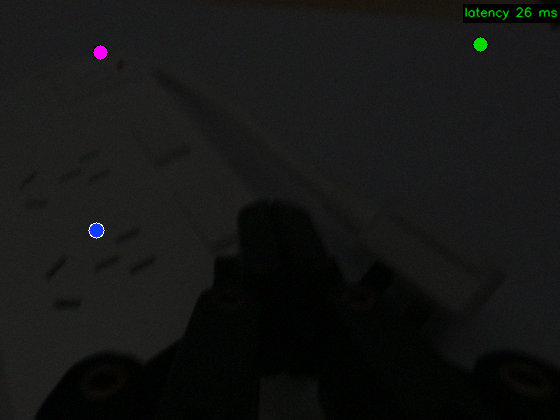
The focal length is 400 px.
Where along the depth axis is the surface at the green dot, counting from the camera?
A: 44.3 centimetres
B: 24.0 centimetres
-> B: 24.0 centimetres
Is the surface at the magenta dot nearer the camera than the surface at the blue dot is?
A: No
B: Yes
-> A: No
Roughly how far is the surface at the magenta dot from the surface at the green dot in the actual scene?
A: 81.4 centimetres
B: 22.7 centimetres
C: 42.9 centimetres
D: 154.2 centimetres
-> B: 22.7 centimetres
